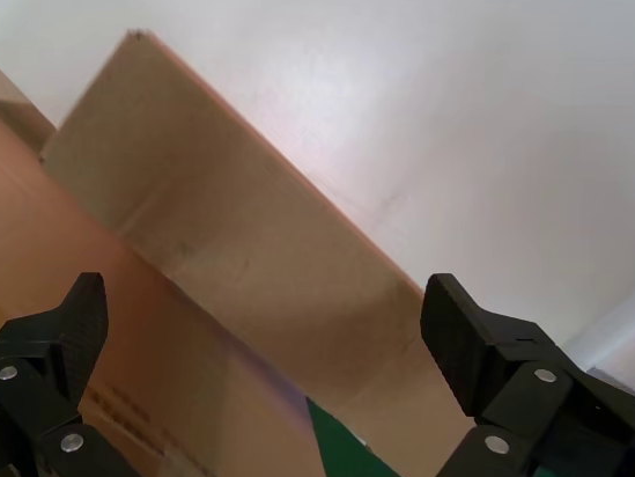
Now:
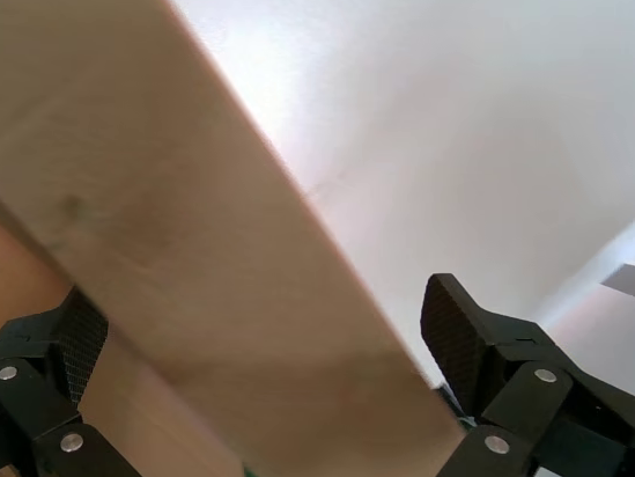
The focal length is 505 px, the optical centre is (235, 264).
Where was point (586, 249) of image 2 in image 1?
out of view
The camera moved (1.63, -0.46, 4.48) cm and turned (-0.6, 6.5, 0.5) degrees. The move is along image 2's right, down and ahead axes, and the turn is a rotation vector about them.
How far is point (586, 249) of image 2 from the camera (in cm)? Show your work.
In image 1: out of view, so can't triangulate
Estimated depth ≈ 45.0 cm
